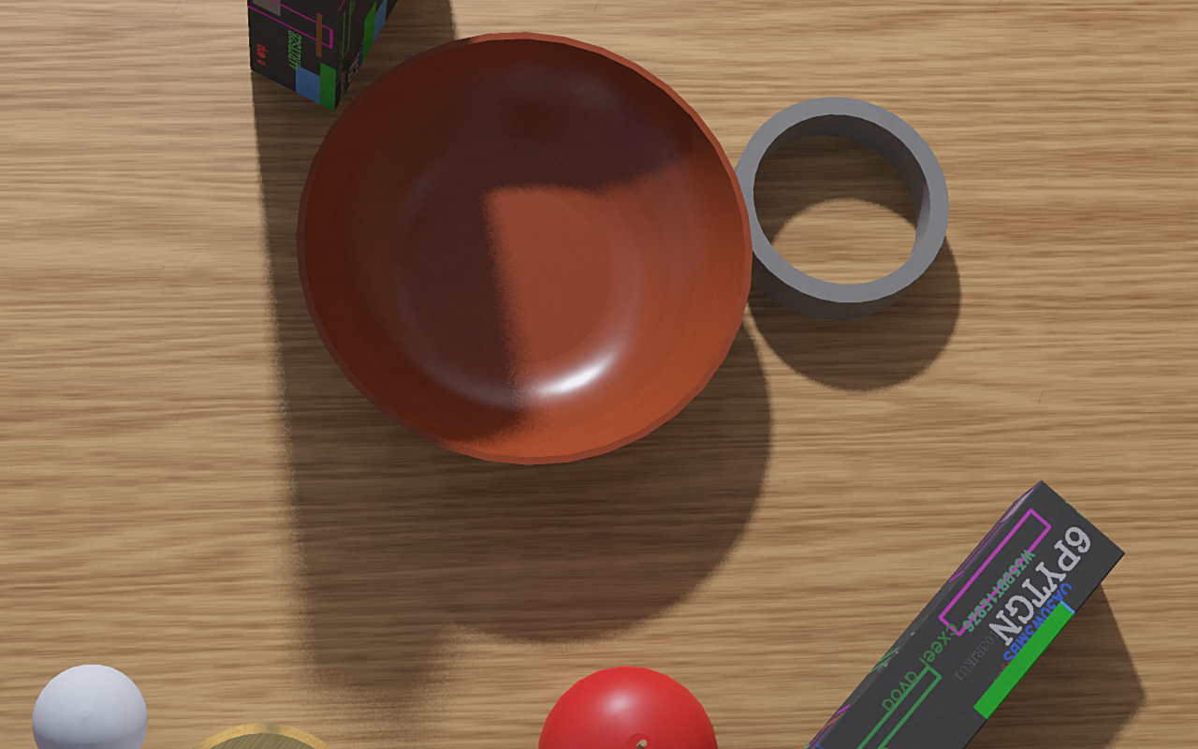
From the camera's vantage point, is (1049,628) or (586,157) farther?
(586,157)

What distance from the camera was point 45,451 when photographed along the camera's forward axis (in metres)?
0.935

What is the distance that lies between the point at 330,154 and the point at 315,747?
256mm

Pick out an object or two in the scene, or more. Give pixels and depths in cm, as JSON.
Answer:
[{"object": "bowl", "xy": [524, 248], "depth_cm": 98.0}, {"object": "ball", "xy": [90, 711], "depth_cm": 86.6}]

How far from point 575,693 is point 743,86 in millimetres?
287

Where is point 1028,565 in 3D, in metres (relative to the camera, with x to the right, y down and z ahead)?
(0.171, 0.076, 0.933)

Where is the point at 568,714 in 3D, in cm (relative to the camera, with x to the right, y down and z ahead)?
(-1.1, 12.8, 87.9)

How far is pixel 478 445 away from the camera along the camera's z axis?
0.922 meters

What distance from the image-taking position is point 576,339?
971 mm

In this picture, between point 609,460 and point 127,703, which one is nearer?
point 127,703

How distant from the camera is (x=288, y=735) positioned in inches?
31.77

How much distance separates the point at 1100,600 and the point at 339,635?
12.36 inches

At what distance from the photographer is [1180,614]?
3.196 feet

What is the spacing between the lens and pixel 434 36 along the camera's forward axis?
1006mm

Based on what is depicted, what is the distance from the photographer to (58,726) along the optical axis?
866 millimetres

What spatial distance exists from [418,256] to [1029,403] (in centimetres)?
26.5

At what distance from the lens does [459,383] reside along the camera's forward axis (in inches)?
37.64
